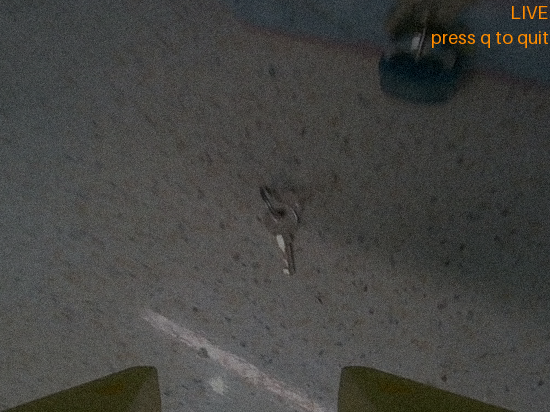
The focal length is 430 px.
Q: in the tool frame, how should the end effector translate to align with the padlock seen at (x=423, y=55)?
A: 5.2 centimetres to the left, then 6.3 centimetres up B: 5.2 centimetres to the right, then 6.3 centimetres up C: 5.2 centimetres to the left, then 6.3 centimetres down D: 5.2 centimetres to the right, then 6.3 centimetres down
B: 5.2 centimetres to the right, then 6.3 centimetres up
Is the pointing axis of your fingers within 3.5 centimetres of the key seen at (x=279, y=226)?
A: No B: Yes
B: Yes
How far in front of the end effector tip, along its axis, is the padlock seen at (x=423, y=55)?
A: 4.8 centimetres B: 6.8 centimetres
B: 6.8 centimetres
